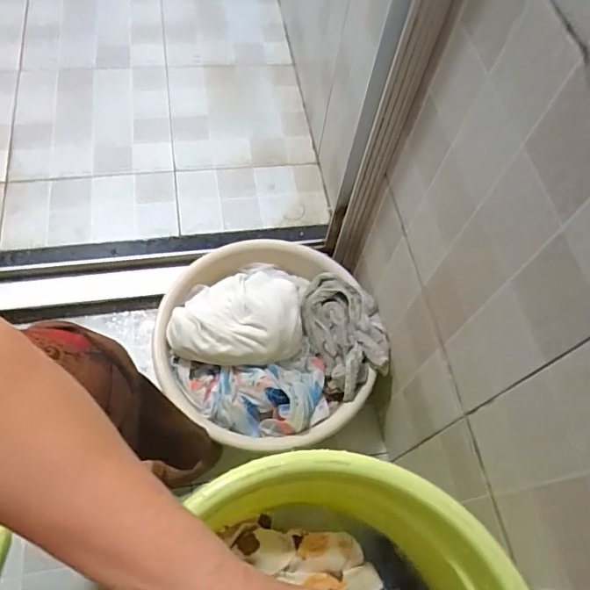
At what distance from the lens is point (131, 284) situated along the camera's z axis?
2.816 ft

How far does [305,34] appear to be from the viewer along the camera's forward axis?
1107mm

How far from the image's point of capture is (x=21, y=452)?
25.0 centimetres

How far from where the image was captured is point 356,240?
2.498 feet

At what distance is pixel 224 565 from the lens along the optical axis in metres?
0.263

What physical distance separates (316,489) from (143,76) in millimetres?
946

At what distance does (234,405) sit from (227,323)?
110 mm

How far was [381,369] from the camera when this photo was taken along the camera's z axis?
0.678 m

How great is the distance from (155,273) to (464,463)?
1.918 feet

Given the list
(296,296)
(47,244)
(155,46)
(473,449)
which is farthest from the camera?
(155,46)

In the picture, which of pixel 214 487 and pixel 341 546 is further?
pixel 341 546

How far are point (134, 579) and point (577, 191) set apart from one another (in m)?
0.352

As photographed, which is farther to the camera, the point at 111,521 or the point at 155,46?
the point at 155,46

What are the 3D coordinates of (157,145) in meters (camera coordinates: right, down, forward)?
(-0.271, -0.296, 0.966)

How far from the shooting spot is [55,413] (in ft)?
0.863

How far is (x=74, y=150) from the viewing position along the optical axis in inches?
36.63

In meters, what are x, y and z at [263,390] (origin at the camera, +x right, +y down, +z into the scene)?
(-0.042, 0.127, 0.652)

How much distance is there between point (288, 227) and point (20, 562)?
651 mm

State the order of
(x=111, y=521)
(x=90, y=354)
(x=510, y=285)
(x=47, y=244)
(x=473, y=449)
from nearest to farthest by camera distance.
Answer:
(x=111, y=521), (x=90, y=354), (x=510, y=285), (x=473, y=449), (x=47, y=244)

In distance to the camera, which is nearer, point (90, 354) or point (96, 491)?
point (96, 491)

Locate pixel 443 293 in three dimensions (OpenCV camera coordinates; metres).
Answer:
(0.160, -0.001, 0.526)

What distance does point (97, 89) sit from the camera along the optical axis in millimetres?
999

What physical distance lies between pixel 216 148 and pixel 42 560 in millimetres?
745
